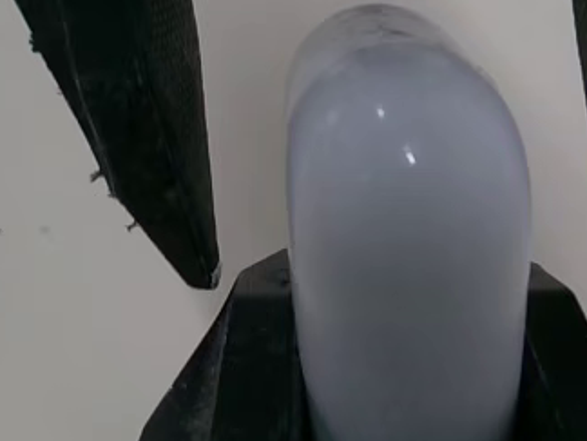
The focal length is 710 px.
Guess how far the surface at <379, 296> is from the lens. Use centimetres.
It's roughly 6.0 centimetres from the lens.
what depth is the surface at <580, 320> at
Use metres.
That's 0.070 metres.
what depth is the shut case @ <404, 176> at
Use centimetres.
Depth: 5.8 centimetres.
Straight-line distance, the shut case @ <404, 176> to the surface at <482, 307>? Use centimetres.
My estimate is 1.3 centimetres.
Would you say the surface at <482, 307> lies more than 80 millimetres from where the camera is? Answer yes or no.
no
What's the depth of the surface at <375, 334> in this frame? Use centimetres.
Looks like 6.1 centimetres.
